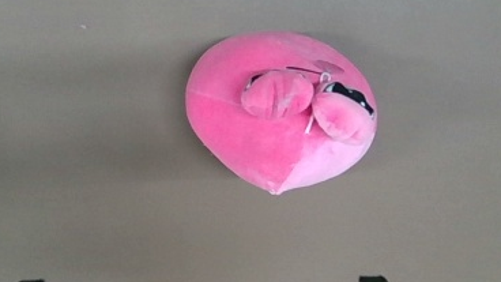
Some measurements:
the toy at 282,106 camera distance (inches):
15.7
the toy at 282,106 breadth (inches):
6.6
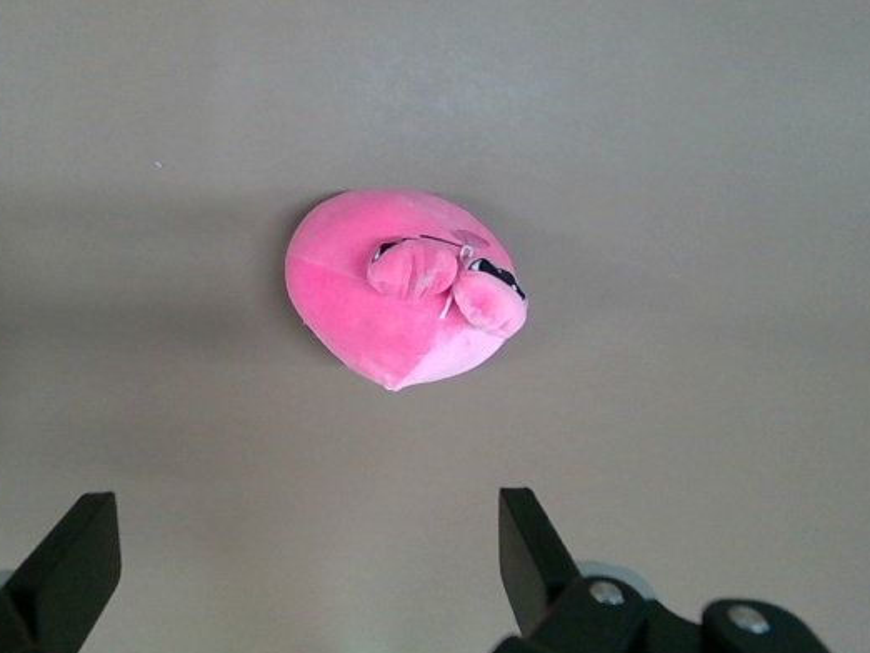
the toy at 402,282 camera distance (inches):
15.9
